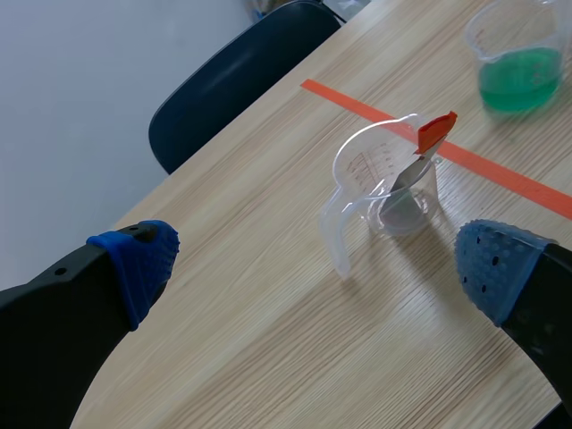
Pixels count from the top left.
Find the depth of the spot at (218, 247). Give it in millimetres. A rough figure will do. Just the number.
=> 471
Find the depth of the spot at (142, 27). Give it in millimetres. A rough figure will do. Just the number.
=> 1105
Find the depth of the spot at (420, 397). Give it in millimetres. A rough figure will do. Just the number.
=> 268
